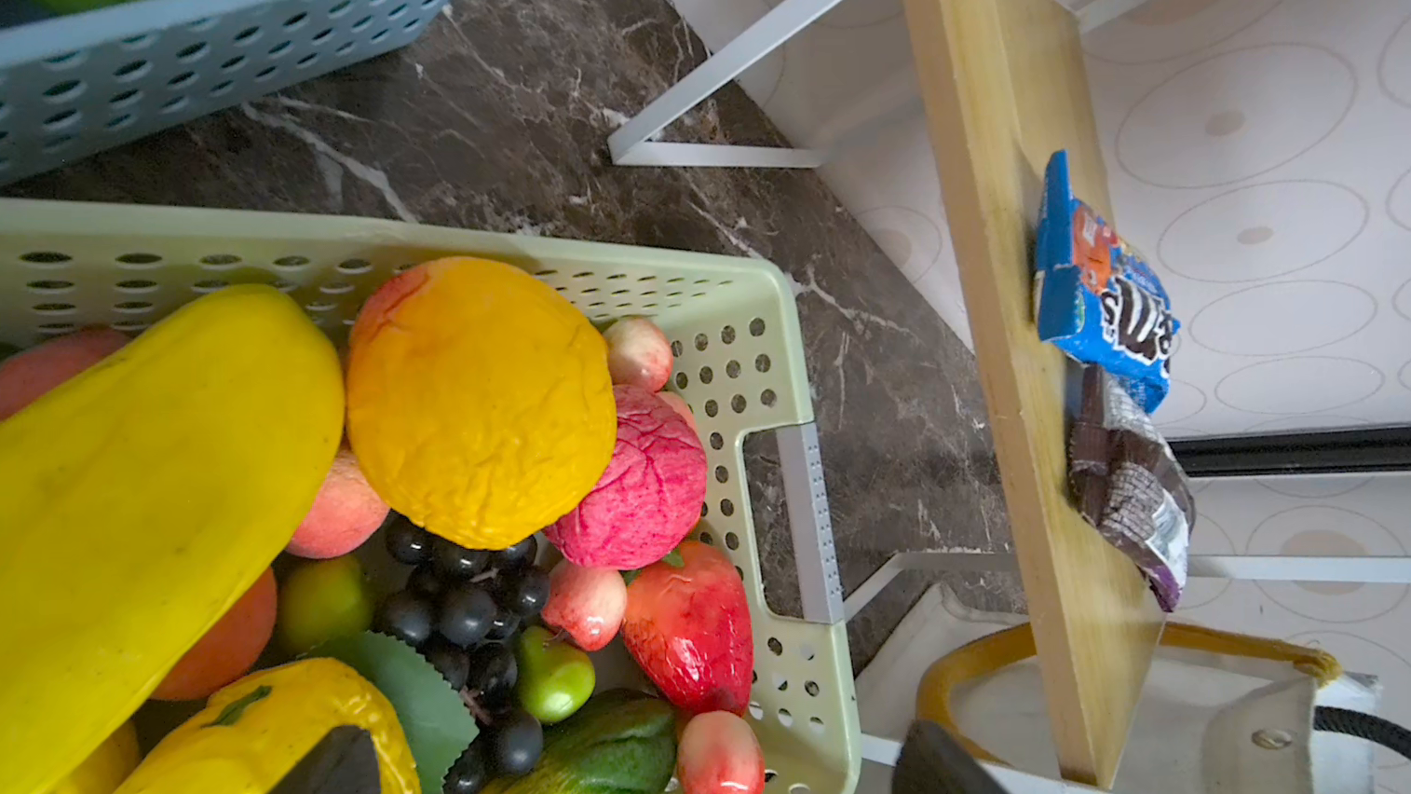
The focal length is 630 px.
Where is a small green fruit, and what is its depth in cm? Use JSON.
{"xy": [554, 664], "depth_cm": 23.4}
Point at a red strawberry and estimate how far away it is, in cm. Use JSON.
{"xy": [684, 629], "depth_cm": 25.2}
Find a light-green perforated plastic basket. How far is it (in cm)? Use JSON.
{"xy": [7, 260], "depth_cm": 12.0}
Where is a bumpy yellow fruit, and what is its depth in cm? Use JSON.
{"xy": [219, 761], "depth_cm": 13.0}
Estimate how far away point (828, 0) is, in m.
0.219
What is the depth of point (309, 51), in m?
0.199
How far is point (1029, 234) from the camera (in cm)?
23.3
